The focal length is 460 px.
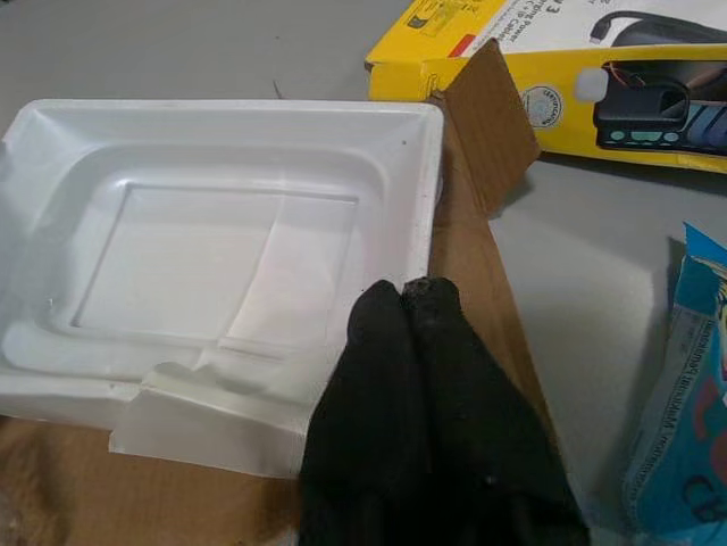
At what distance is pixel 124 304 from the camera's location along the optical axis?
0.16 metres

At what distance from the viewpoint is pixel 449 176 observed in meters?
0.16

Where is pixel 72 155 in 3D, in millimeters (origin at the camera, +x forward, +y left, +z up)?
(168, 110, 43)

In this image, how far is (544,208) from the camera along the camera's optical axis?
0.533ft

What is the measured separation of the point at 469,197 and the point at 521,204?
0.076 ft

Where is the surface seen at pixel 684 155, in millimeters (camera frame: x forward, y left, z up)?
(144, -101, 37)

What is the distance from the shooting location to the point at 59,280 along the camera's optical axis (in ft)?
0.53

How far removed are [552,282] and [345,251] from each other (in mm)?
67

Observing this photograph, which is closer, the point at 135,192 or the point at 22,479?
the point at 22,479

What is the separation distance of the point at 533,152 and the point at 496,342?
65mm

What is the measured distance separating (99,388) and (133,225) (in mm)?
81

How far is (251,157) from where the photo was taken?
156 mm

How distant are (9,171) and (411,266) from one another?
0.472ft

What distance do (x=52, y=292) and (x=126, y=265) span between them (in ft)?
0.08

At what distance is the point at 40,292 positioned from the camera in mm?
155

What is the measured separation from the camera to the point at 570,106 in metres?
0.16

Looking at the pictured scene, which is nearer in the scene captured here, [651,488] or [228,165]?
[651,488]

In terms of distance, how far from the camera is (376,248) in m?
0.14

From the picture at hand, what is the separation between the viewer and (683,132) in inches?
5.60

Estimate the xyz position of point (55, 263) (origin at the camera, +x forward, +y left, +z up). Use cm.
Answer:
(16.1, 11.1, 0.3)
